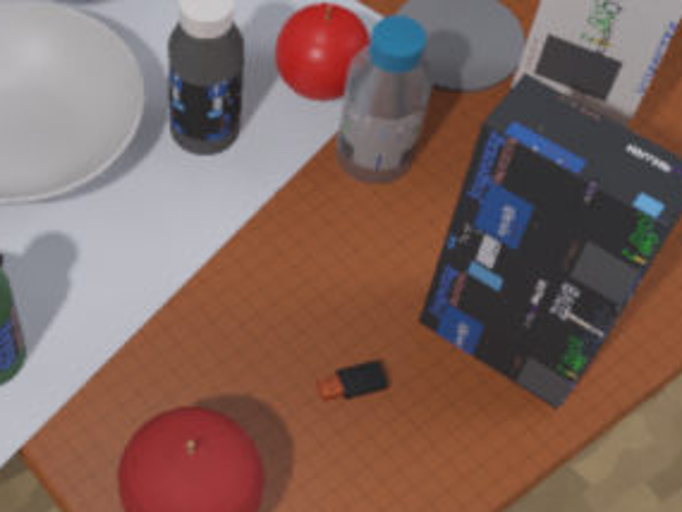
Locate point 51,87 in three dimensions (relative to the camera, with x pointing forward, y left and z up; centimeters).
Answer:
(77.7, 18.6, 10.8)

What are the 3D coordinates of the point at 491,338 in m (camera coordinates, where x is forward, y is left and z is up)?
(0.681, -0.081, -0.046)

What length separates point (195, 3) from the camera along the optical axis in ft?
2.247

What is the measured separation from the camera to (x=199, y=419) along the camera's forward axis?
1.951 feet

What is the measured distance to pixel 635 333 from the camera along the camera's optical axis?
0.725 meters

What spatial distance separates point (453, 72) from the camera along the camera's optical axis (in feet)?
2.673

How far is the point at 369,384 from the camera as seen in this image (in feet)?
2.231

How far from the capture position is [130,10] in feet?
2.706

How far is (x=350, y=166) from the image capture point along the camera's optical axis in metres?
0.760

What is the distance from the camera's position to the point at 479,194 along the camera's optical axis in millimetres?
602
